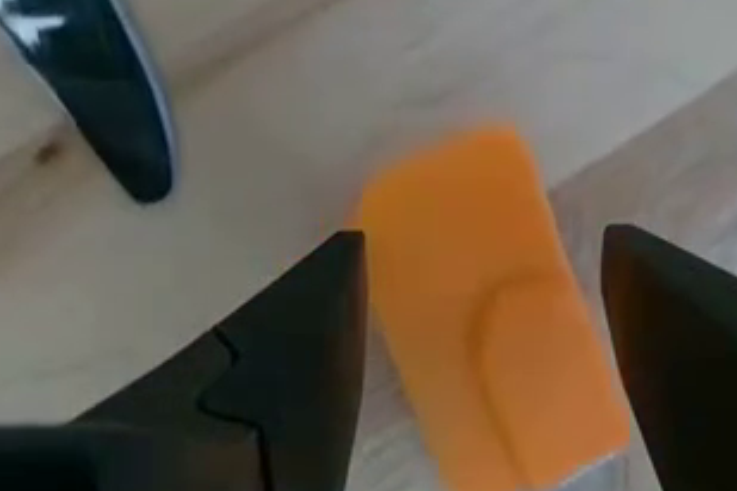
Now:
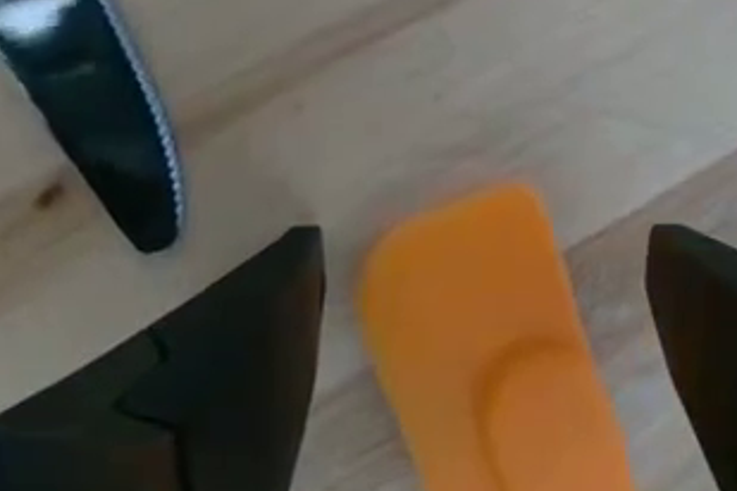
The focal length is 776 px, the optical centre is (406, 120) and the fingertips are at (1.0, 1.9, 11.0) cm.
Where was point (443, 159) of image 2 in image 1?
[425, 104]
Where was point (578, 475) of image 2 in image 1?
[573, 406]
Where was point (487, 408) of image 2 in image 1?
[480, 347]
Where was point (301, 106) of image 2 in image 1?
[285, 58]
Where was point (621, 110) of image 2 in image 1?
[595, 52]
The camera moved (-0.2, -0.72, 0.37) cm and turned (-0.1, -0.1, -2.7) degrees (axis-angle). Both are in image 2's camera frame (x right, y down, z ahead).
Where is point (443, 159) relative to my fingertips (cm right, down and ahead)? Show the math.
Same point in image 1: (425, 104)
Lens distortion: small
Without the rotation = (425, 104) rotated by (0.1, 0.1, 2.7) degrees = (427, 104)
Parallax in y = 104 - 159 = -55 px
Pixels from centre = 104 - 120 = -16 px
Depth = (focal length * move down - pixels from centre * move ahead) / parallax = (776 * (-0.72) - (-16) * 0.37) / (-55) = (-558.72 - (-5.92)) / (-55) = -552.8 / (-55) = 10.1 cm
Right of the camera = (x - centre x) * depth / focal length = (443 - 406) * 10.1 / 776 = 0.5 cm
Down from the camera = (y - centre y) * depth / focal length = (159 - 120) * 10.1 / 776 = 0.5 cm
Offset = (right, down, depth) - fingertips = (0.5, 0.5, 10.1) - (1.0, 1.9, 11.0) = (-0.5, -1.4, -0.9) cm
Is that point where the fingertips would close? maybe
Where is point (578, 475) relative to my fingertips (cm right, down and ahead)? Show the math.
Same point in image 1: (573, 406)
Lens distortion: small
Without the rotation = (573, 406) rotated by (0.1, 0.1, 2.7) degrees = (561, 412)
Parallax in y = 412 - 475 = -63 px
Pixels from centre = 412 - 120 = 292 px
Depth = (focal length * move down - pixels from centre * move ahead) / parallax = (776 * (-0.72) - 292 * 0.37) / (-63) = (-558.72 - 108.04) / (-63) = -666.76 / (-63) = 10.6 cm
Right of the camera = (x - centre x) * depth / focal length = (578 - 406) * 10.6 / 776 = 2.3 cm
Down from the camera = (y - centre y) * depth / focal length = (475 - 120) * 10.6 / 776 = 4.8 cm
Offset = (right, down, depth) - fingertips = (2.3, 4.8, 10.6) - (1.0, 1.9, 11.0) = (1.3, 2.9, -0.4) cm
Is that point where the fingertips would close? no
